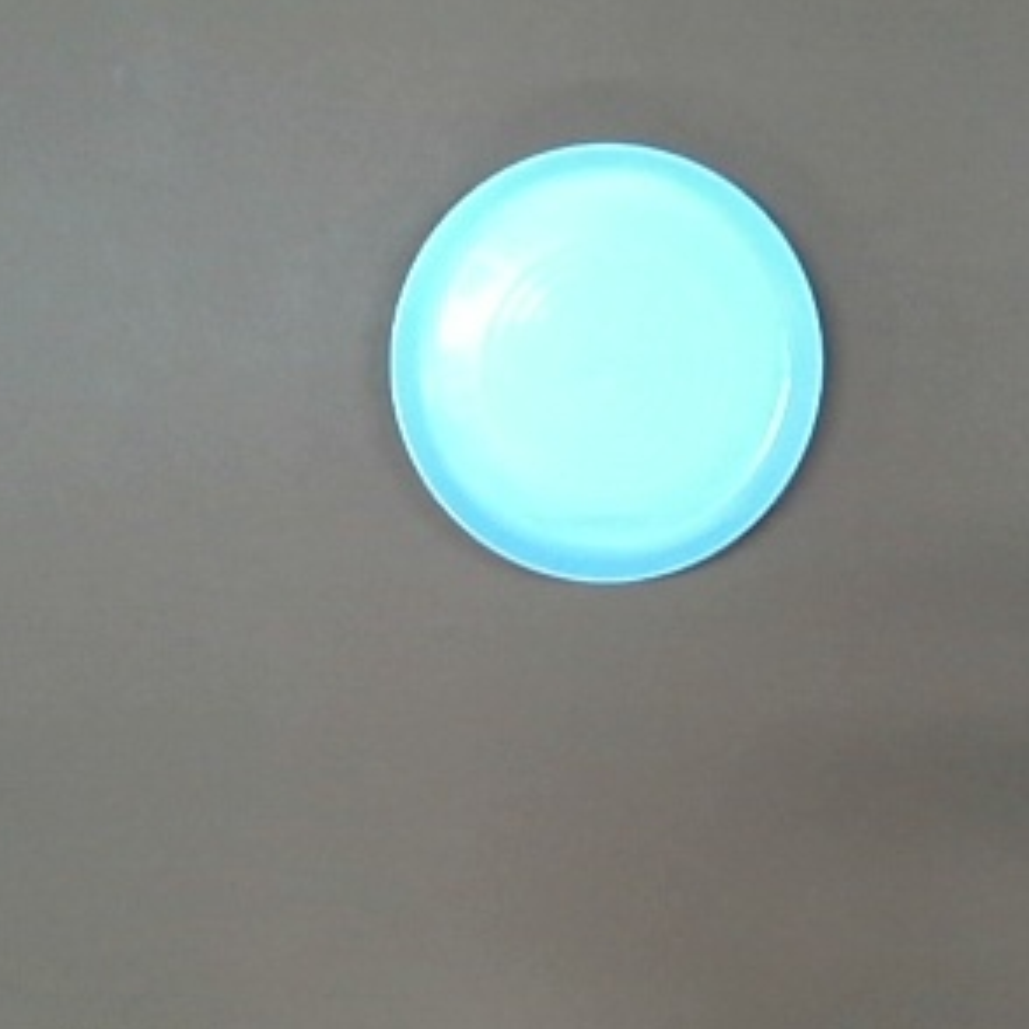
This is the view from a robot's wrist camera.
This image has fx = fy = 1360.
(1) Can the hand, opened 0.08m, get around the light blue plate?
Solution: no
